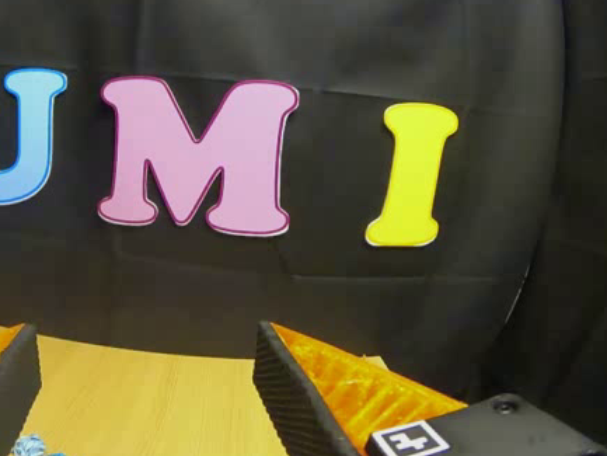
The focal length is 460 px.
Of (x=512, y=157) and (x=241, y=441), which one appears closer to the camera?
(x=241, y=441)

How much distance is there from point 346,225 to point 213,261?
0.28m

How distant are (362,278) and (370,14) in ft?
1.98

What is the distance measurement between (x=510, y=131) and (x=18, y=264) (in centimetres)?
113.0

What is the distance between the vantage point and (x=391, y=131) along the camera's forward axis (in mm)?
879

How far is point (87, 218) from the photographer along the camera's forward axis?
811mm

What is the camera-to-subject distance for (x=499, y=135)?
93.5 cm

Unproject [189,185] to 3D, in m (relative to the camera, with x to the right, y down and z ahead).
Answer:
(-0.215, -0.090, 0.828)

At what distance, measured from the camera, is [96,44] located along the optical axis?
2.353ft

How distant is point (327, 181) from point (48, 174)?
0.55 metres

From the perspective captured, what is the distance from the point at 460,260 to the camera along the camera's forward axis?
3.273 feet

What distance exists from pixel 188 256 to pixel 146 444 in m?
0.43

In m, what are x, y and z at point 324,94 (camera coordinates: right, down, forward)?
(0.050, -0.281, 0.832)

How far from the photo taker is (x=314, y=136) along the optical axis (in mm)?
851

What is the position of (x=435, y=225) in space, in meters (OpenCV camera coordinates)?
(0.292, 0.005, 0.961)

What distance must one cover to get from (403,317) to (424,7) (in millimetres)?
744

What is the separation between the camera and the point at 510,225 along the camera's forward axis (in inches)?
39.45

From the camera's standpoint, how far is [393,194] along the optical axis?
0.92 metres

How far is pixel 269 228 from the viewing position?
882 millimetres

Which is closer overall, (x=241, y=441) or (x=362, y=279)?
(x=241, y=441)
